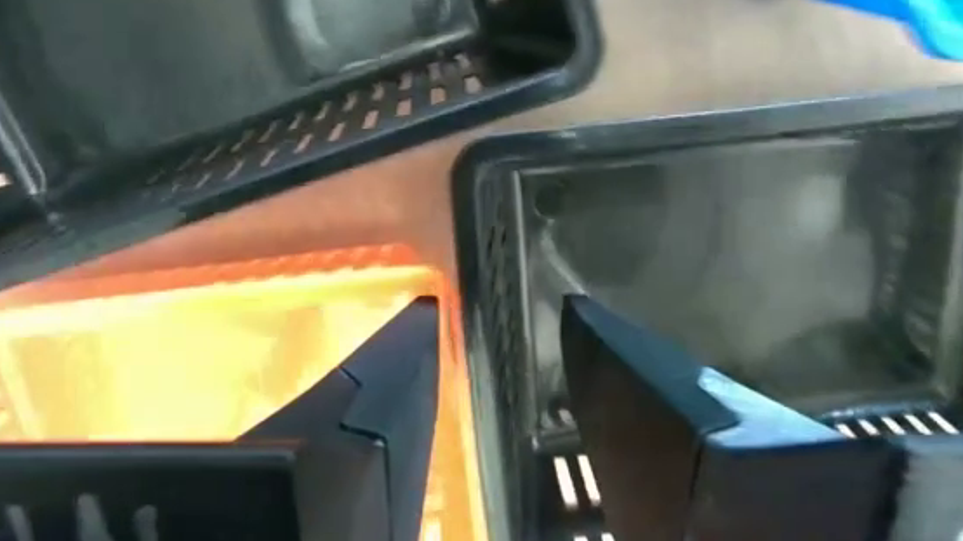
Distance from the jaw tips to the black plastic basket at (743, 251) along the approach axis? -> 5.5 centimeters
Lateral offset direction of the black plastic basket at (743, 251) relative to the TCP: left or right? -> Right
